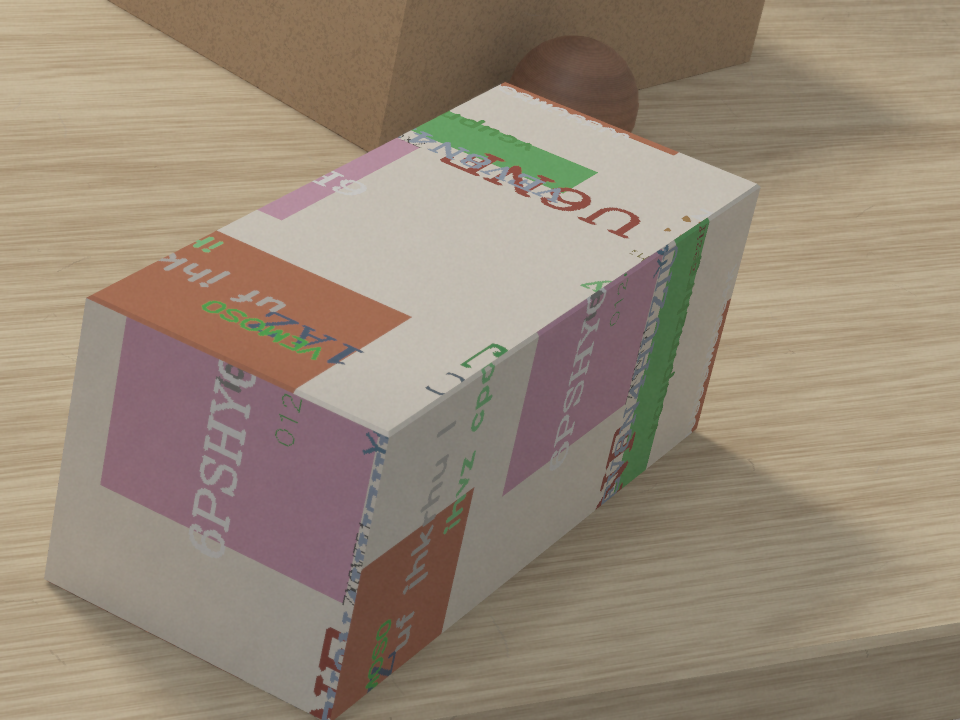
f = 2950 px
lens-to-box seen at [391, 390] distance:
59.7 centimeters
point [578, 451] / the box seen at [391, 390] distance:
9.8 centimeters
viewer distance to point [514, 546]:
67.1 centimeters
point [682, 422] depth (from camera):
74.6 centimeters
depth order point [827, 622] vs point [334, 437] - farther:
point [827, 622]
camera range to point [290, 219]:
65.7 centimeters
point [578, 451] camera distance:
68.4 centimeters
